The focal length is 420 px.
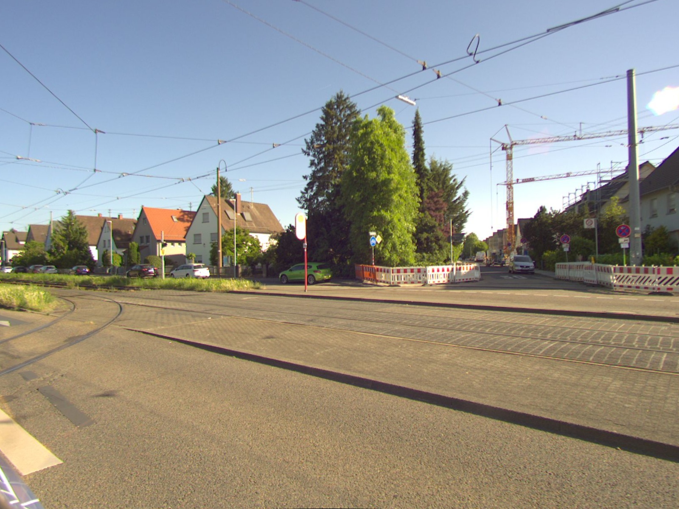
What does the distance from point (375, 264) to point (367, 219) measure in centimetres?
322

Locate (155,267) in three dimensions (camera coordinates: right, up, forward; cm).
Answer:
(-2247, -156, 5147)

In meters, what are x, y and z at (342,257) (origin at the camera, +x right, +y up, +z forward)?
(0.25, -0.22, 34.96)

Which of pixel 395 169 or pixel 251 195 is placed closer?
pixel 395 169

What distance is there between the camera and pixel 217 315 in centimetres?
1199

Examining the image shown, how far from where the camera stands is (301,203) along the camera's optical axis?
7181 centimetres

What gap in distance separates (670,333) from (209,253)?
51.2 metres

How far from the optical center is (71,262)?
71.7m

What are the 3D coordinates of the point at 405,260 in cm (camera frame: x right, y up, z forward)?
(464, -43, 3001)

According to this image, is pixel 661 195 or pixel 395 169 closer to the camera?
pixel 395 169

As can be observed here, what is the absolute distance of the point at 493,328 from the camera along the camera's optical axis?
8.67 meters

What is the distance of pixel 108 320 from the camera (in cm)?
1126

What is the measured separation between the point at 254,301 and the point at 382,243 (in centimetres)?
1438

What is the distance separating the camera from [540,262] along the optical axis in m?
44.5

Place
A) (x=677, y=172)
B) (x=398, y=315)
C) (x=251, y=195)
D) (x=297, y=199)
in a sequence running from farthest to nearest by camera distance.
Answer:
(x=297, y=199)
(x=251, y=195)
(x=677, y=172)
(x=398, y=315)

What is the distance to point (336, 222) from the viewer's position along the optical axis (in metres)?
33.6

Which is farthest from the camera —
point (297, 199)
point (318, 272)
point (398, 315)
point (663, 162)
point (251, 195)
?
point (297, 199)

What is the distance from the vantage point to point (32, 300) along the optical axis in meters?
14.4

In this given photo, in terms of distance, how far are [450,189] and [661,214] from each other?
1863 cm

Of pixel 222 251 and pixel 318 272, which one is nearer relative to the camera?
pixel 318 272

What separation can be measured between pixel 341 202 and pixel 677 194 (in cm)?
2439

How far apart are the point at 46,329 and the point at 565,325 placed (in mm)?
11585

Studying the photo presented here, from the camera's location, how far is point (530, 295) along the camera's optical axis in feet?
51.9
